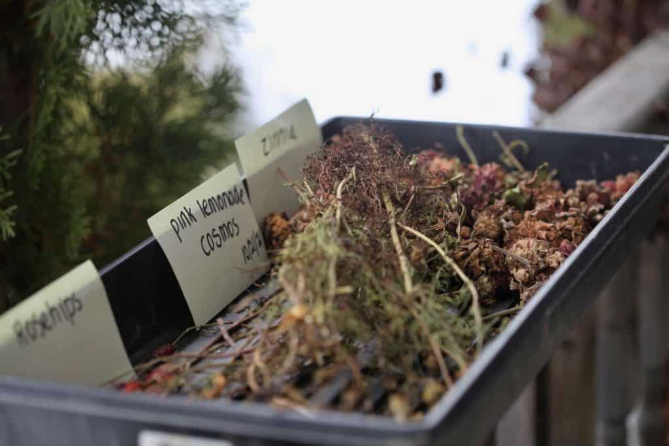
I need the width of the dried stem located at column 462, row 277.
0.3 cm
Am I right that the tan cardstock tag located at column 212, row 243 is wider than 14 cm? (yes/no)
no
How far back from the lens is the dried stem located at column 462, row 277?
63.4 cm
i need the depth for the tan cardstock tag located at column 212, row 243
70.3 cm
